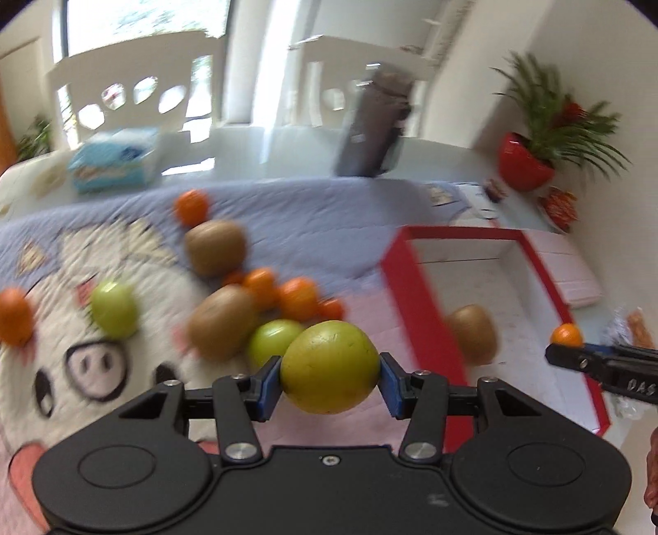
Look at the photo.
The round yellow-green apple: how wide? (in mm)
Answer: 45
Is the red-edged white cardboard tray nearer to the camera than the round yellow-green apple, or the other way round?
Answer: round yellow-green apple
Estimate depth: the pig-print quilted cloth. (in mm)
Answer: 206
